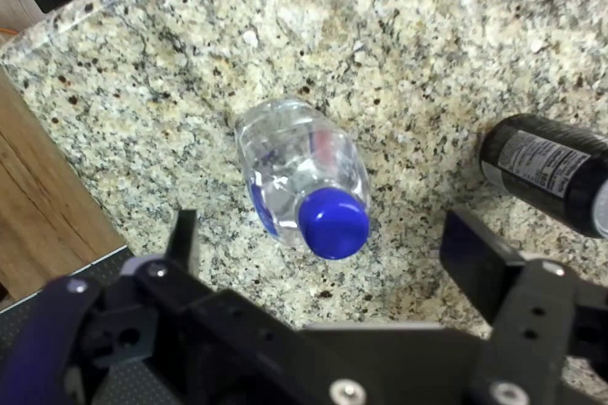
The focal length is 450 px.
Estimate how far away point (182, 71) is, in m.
0.347
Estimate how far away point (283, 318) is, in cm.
43.4
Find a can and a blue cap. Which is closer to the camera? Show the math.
Can: at (545, 171), depth ~ 31.0 cm
Blue cap: at (333, 222), depth ~ 20.0 cm
Depths: 20.0 < 31.0
Answer: blue cap
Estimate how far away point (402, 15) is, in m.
0.346
